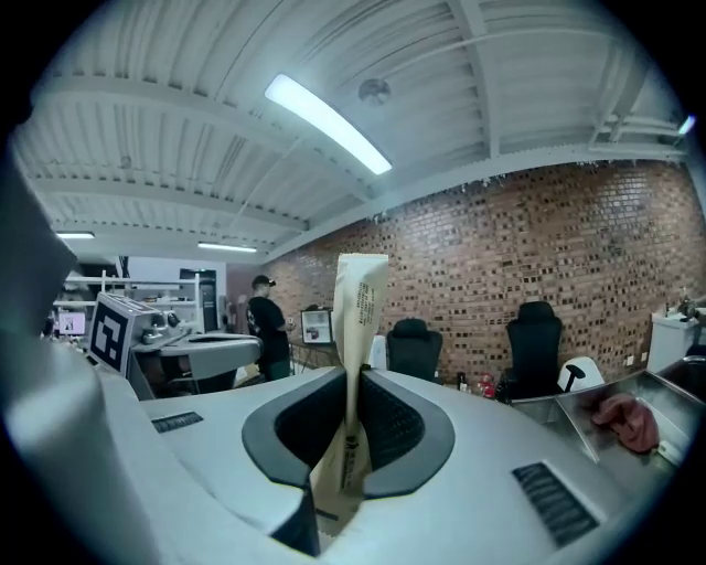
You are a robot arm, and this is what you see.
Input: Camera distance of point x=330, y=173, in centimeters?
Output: 212.3
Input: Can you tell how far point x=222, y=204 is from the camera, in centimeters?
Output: 255.8
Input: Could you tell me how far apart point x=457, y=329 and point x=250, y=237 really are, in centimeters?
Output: 550.6
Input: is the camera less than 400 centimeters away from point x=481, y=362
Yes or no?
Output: yes
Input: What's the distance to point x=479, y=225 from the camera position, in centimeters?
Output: 170.4
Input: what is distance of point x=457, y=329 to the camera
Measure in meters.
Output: 1.866
